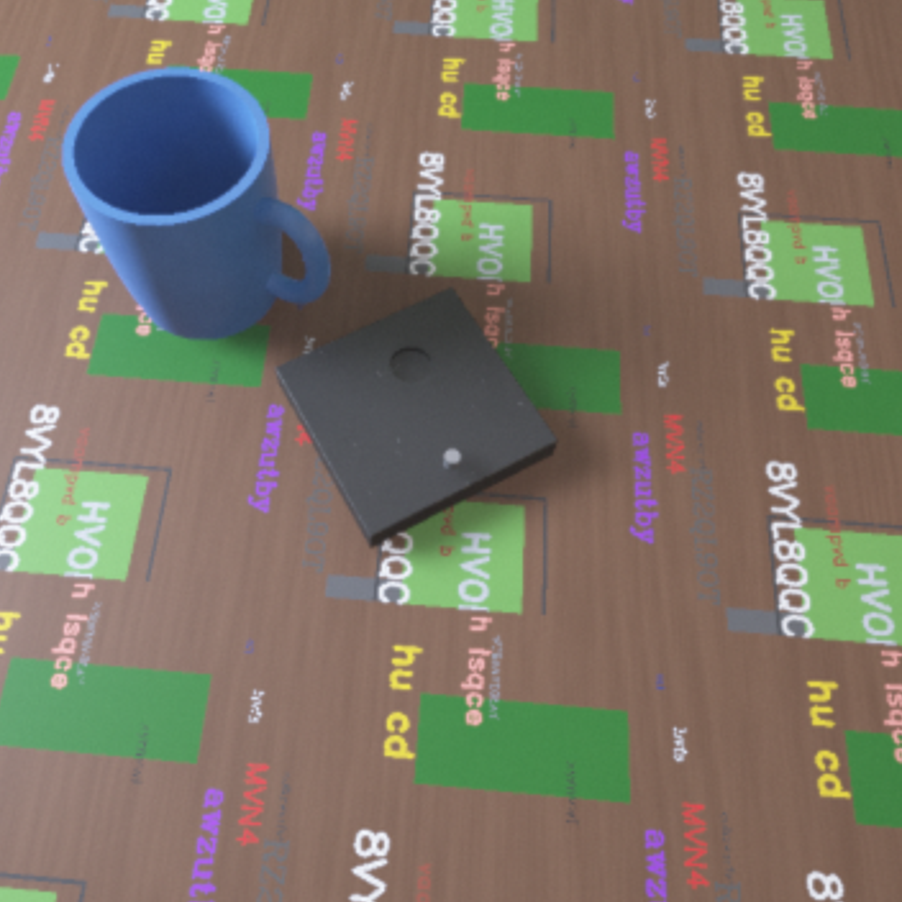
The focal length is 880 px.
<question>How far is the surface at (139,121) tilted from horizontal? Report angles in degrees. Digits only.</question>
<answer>89</answer>
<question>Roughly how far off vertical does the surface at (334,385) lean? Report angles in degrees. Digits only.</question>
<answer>90</answer>
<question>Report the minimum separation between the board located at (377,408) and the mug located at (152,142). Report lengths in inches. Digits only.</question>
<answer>0.7</answer>
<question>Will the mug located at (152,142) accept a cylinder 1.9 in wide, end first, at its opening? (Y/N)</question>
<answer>Y</answer>
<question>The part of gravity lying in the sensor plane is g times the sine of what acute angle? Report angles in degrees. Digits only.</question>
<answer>25</answer>
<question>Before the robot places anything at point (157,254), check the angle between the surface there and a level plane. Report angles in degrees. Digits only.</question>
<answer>89</answer>
